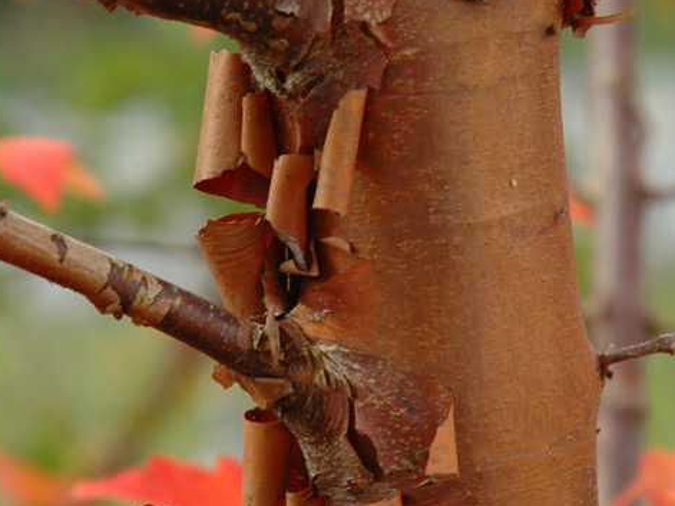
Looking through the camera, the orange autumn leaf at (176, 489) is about 68.1 cm away.
